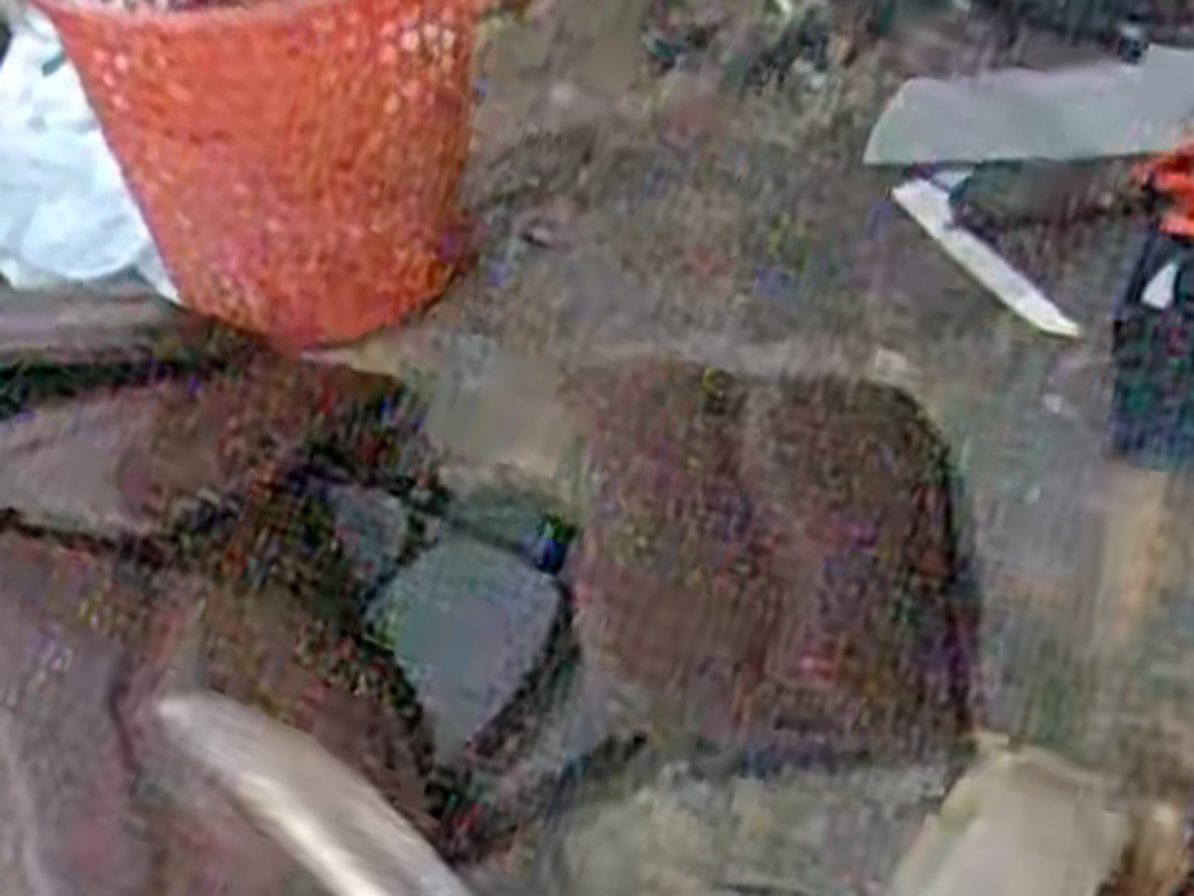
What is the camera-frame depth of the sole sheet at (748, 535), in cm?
89.3
